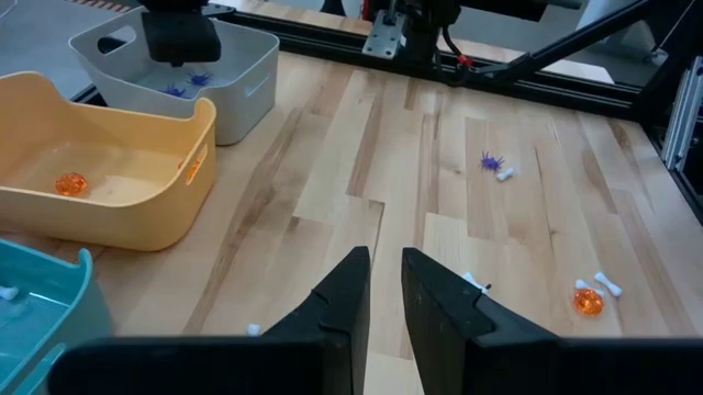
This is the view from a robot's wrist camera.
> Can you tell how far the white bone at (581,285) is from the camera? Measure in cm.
32.9 centimetres
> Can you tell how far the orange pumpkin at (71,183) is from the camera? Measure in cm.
33.6 centimetres
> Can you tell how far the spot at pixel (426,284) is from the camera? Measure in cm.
8.0 centimetres
